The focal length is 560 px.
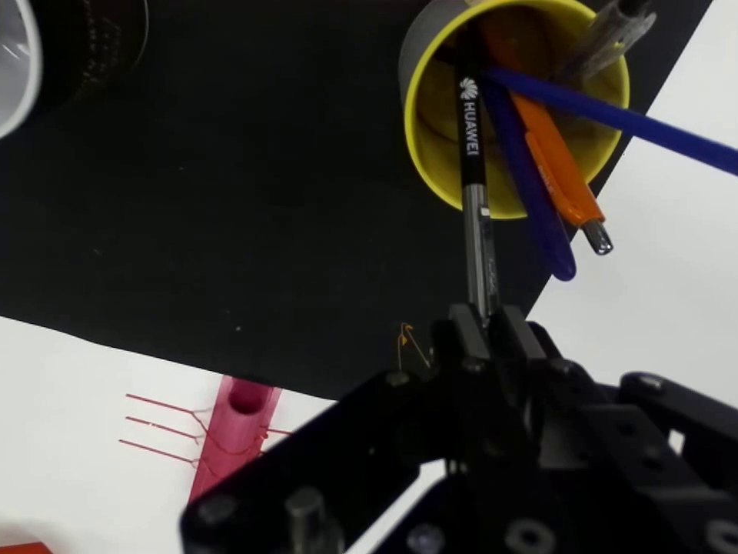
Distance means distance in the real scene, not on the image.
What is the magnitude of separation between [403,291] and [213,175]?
14.2 cm

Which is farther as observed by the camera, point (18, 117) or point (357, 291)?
point (357, 291)

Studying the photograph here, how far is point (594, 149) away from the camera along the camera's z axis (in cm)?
22.6

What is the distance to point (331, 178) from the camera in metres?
0.337

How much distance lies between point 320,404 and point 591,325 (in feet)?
0.705

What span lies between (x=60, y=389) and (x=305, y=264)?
229 mm

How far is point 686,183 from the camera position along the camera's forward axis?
335 mm

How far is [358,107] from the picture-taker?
1.029 ft

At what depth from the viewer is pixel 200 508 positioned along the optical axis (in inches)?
3.35

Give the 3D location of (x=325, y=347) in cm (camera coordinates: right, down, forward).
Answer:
(-3.1, 5.1, 40.9)

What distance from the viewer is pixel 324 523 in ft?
0.283

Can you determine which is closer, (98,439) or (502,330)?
(502,330)

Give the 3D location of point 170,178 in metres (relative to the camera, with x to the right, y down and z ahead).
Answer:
(-0.118, -0.059, 0.341)

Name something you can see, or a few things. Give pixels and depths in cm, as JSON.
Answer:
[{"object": "black-and-silver HUAWEI pen", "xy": [474, 173], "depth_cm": 19.0}]

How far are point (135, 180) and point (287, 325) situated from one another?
0.135 metres

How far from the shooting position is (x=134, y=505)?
52.3 centimetres

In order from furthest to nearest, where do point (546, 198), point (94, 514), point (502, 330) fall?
point (94, 514)
point (546, 198)
point (502, 330)

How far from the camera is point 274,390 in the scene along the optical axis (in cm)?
43.8
